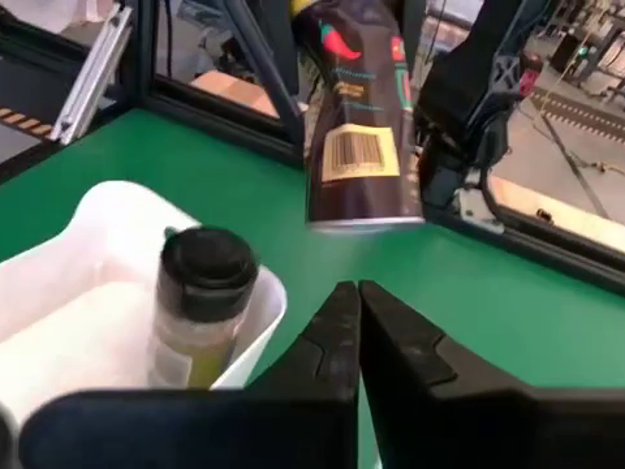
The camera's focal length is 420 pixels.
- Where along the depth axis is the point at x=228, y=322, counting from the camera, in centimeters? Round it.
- Approx. 19cm
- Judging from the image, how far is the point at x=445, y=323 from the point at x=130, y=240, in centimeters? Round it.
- Approx. 26cm
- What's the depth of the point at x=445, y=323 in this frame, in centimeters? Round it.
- Approx. 36cm
